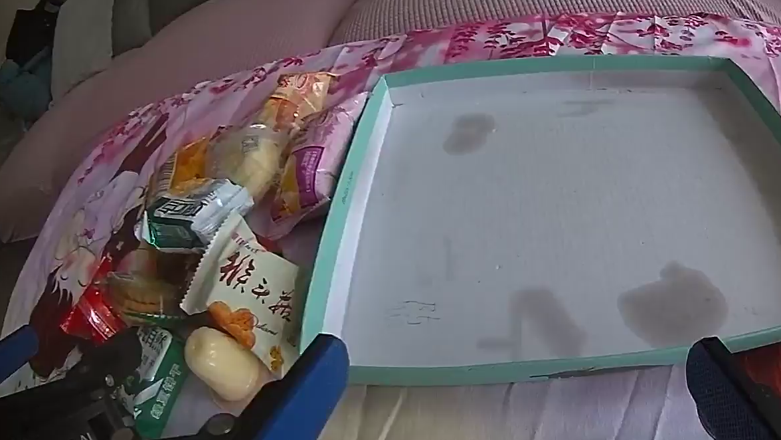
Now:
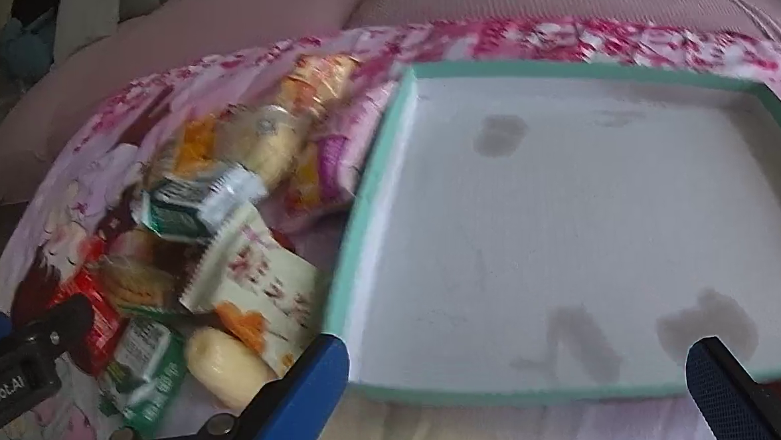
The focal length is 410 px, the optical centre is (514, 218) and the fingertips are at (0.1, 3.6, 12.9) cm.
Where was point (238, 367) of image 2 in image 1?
[231, 361]
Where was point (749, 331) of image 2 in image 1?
[718, 303]
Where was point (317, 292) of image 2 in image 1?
[298, 288]
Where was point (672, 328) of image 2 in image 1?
[635, 303]
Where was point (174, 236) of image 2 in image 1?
[172, 248]
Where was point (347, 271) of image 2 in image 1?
[326, 268]
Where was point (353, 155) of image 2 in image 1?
[329, 162]
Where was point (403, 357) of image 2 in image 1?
[378, 342]
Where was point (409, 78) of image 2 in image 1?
[381, 87]
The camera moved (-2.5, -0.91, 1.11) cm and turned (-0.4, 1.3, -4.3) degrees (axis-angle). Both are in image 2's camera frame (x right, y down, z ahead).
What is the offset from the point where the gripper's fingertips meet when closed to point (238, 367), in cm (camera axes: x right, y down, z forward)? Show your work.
Same point in image 1: (231, 361)
Lens distortion: too large to triangulate
Depth ≈ 15.1 cm
Right of the camera ≈ -13.0 cm
Down from the camera ≈ 7.0 cm
From the fingertips = (right, down, depth) - fingertips = (-13.0, 7.0, 15.1) - (0.1, 3.6, 12.9) = (-13.1, 3.4, 2.2) cm
Is that point where the fingertips would close? no
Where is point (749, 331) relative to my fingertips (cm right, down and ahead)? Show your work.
Same point in image 1: (718, 303)
Lens distortion: too large to triangulate
Depth ≈ 18.2 cm
Right of the camera ≈ 12.2 cm
Down from the camera ≈ 5.9 cm
From the fingertips = (right, down, depth) - fingertips = (12.2, 5.9, 18.2) - (0.1, 3.6, 12.9) = (12.1, 2.3, 5.3) cm
Is that point where the fingertips would close? no
